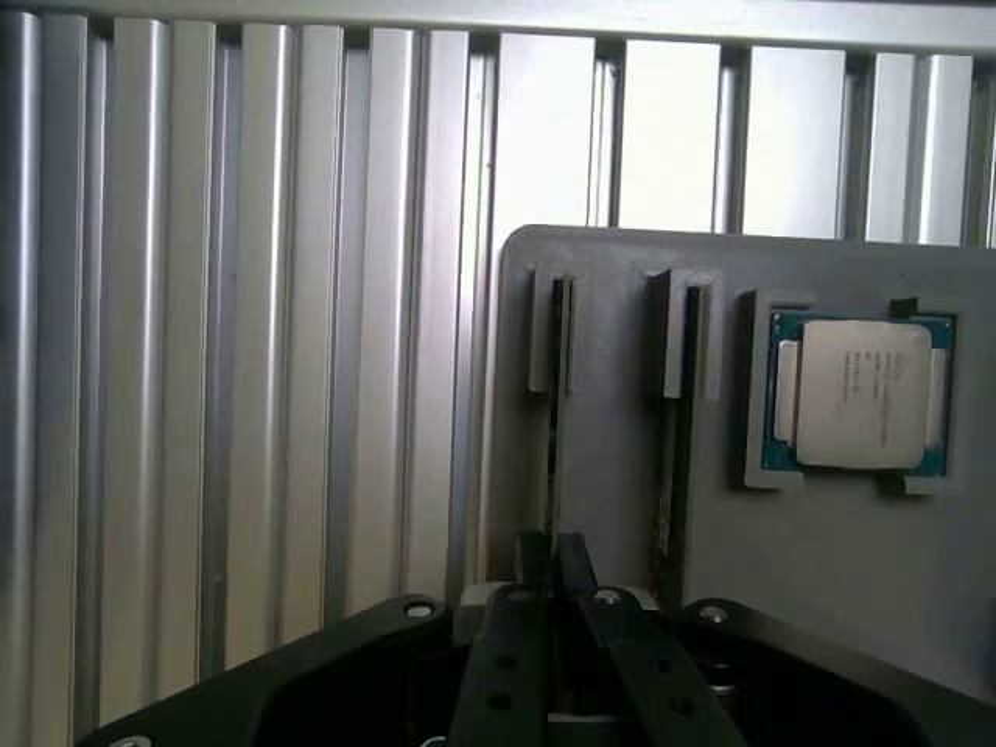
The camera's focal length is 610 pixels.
What width must the gripper clear to close on the processor chip at x=862, y=369, in centimetres?
3.7 centimetres

